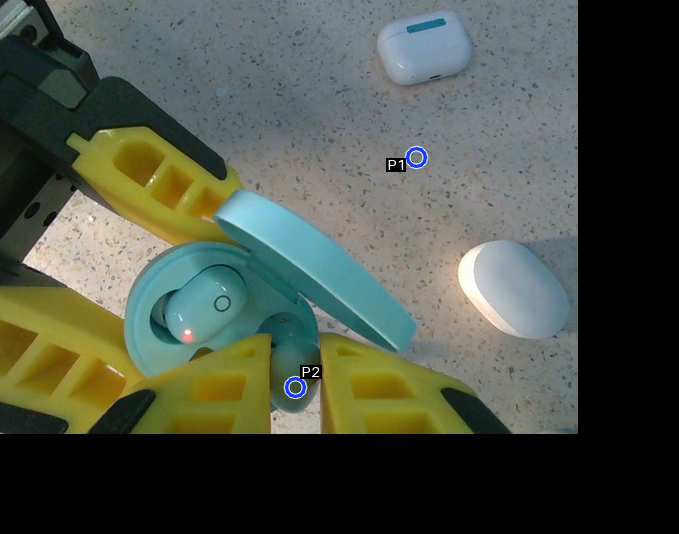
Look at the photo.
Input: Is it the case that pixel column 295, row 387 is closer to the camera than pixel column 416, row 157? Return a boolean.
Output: true
